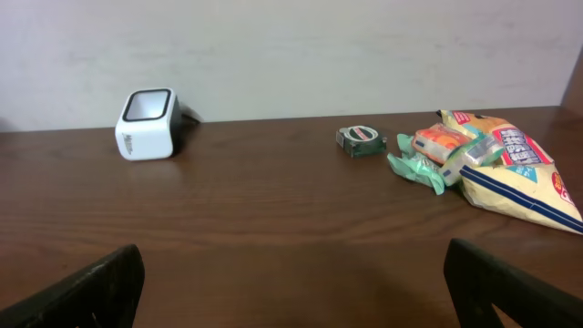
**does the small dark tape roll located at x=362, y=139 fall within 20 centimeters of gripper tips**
no

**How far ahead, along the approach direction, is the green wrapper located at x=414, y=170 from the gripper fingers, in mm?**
about 294 millimeters

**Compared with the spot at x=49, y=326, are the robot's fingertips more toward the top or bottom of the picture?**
top

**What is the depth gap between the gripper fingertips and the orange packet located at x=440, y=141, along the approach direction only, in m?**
about 0.304 meters

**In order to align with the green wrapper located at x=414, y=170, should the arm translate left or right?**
right

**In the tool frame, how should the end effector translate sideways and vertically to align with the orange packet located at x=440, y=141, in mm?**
203 millimeters to the right and 68 millimeters down

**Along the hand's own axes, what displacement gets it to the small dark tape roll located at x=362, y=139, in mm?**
116 millimeters to the right, 94 millimeters down and 380 millimeters forward

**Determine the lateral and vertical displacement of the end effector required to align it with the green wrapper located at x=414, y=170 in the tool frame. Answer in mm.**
171 millimeters to the right and 107 millimeters down

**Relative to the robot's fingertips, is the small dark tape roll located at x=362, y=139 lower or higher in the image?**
higher

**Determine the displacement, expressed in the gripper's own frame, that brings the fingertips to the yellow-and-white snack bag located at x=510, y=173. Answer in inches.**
10.0 inches to the right, 3.1 inches down and 9.1 inches forward

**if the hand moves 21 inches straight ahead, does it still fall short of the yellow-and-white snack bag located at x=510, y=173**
no

